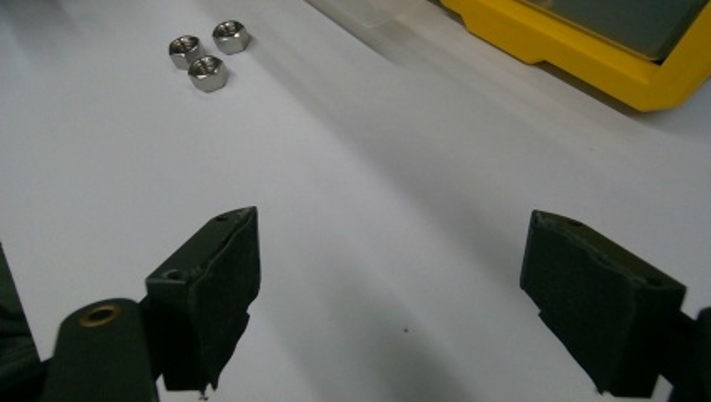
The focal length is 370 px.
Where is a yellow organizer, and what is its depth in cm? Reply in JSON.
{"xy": [653, 86], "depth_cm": 17.0}
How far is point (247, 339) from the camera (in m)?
0.153
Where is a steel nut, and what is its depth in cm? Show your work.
Location: (186, 51)
Edge pixels: (172, 61), (197, 39)
Size in pixels = sqrt((197 - 172)^2 + (61 - 39)^2) = 33 px
Real size: about 2.3 cm
Distance = focal length * real size / size in pixels = 370 * 2.3 / 33 = 25.8 cm
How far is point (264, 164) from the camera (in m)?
0.200
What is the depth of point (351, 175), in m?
0.190
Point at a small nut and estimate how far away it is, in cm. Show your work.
Location: (230, 36)
Edge pixels: (219, 25), (243, 49)
Size in pixels = sqrt((243 - 219)^2 + (49 - 25)^2) = 34 px
Real size: about 2.4 cm
Distance = focal length * real size / size in pixels = 370 * 2.4 / 34 = 26.1 cm
